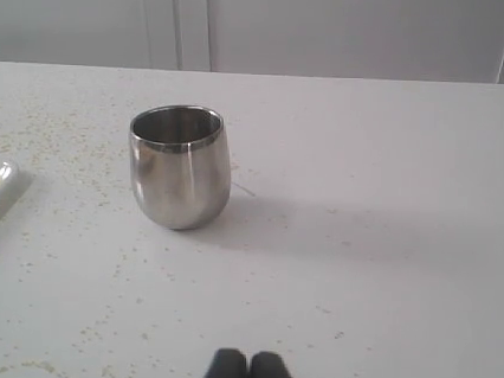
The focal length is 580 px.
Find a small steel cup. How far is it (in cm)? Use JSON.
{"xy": [180, 167], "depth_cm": 41.7}
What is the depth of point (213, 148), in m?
0.431
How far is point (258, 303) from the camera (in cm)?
39.1
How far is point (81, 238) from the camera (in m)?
0.450
